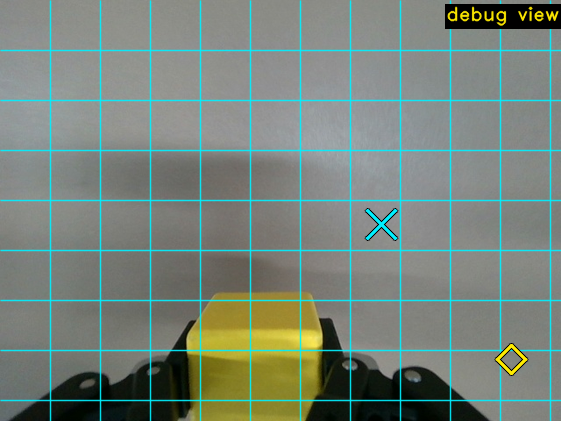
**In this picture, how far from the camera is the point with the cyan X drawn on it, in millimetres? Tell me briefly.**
The camera is 227 mm from the point with the cyan X drawn on it.

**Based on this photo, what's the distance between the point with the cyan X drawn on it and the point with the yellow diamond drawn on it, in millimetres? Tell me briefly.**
Roughly 139 mm in a straight line.

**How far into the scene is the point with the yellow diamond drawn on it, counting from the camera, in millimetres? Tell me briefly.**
About 242 mm.

